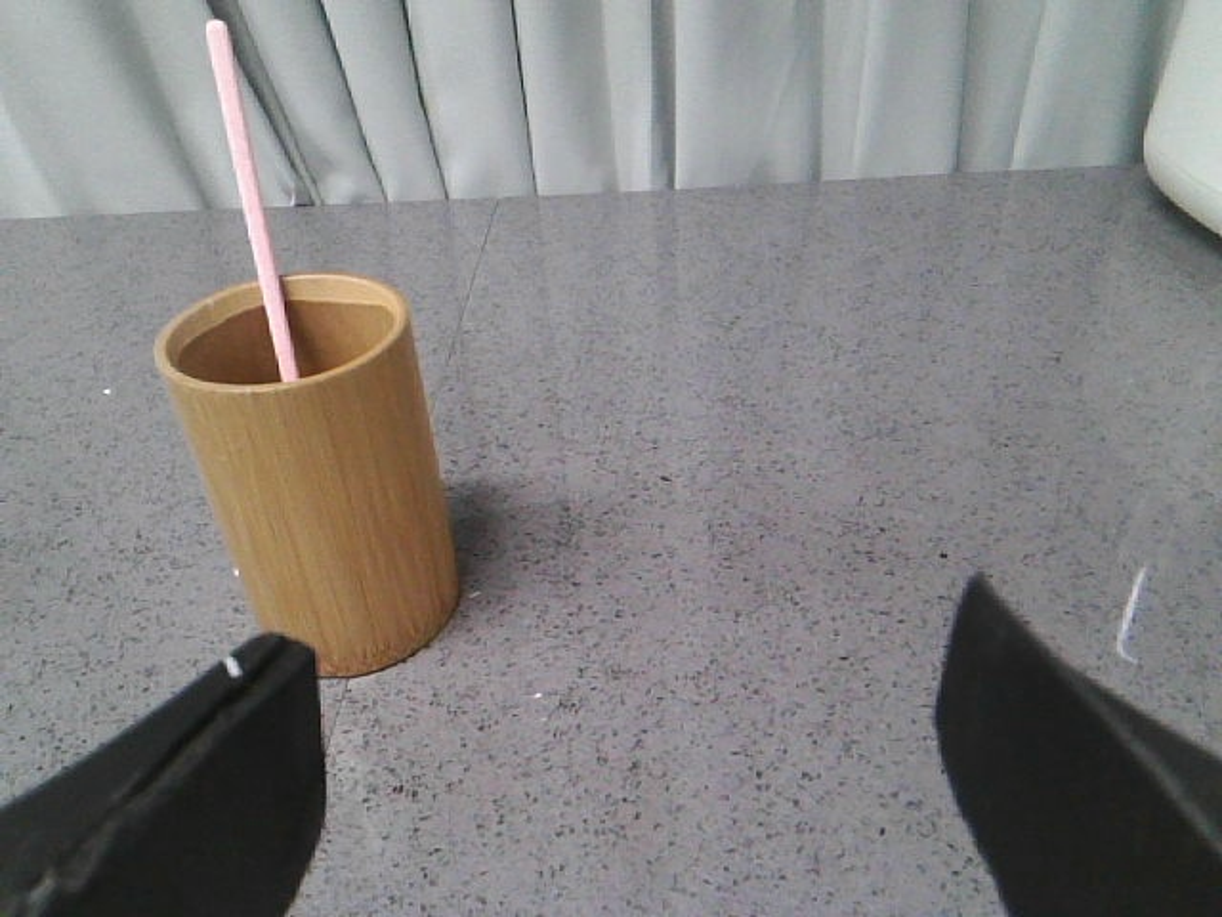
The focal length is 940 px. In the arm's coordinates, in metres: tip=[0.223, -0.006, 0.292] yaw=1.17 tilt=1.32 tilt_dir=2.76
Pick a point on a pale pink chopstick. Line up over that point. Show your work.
Pale pink chopstick: at (218, 33)
Spot straight below the gripper: below the picture
Error right in the picture: about -0.130 m
Error up in the picture: about 0.266 m
Picture right, in the arm's axes = (cos(yaw), sin(yaw)) = (cos(1.17), sin(1.17)) = (0.390, 0.921)
Picture up, in the arm's axes = (-sin(yaw), cos(yaw)) = (-0.921, 0.390)
Move = error right * picture right + error up * picture up = -0.130 * (0.390, 0.921) + 0.266 * (-0.921, 0.390) = (-0.296, -0.016) m
New position = tip + move = (0.223, -0.006) + (-0.296, -0.016) = (-0.073, -0.022) m
Distance to move = sqrt((-0.296)^2 + (-0.016)^2) = 0.296 m
Lined up to begin with (within 0.02 m)? 0.296 >= 0.02, so no
